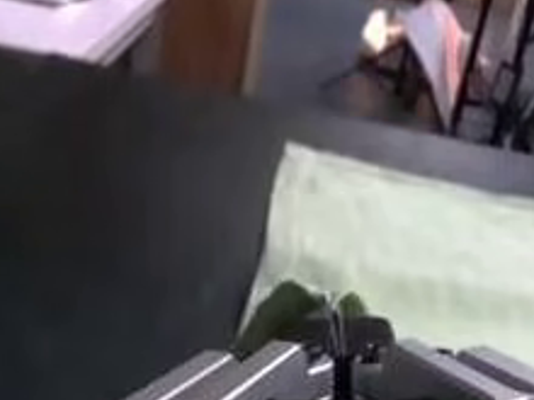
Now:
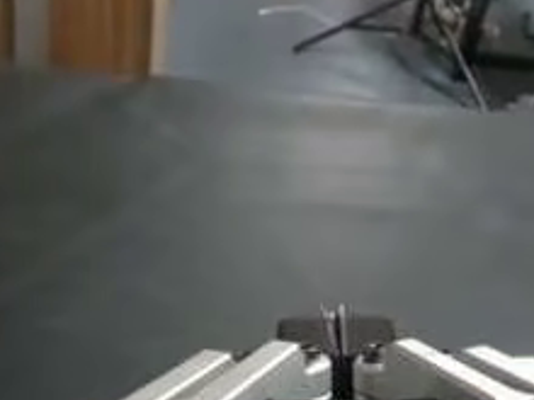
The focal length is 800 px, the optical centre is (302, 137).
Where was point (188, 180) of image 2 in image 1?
[253, 147]
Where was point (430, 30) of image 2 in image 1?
hidden
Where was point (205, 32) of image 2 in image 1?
hidden
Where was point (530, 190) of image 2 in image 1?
[516, 193]
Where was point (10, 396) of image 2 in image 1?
[118, 220]
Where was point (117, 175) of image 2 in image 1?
[203, 137]
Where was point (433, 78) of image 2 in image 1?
hidden
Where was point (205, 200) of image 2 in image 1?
[263, 157]
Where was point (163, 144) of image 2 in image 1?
[238, 127]
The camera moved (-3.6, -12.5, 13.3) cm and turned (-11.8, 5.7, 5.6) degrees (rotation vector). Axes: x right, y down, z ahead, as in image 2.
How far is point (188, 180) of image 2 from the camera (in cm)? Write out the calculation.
Same point in image 1: (253, 147)
Lens distortion: small
Without the rotation = (253, 147) rotated by (11.8, -5.7, -5.6) degrees = (164, -11)
Parallax in y = -11 - 180 = -191 px
Pixels from centre = -11 - 137 = -148 px
Depth = (focal length * move down - pixels from centre * move ahead) / parallax = (800 * (-12.5) - (-148) * 13.3) / (-191) = (-10000 - (-1968.4)) / (-191) = -8031.6 / (-191) = 42.1 cm
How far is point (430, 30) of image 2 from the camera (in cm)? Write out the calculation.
Same point in image 1: hidden, so can't triangulate
Depth by eye: about 264.1 cm
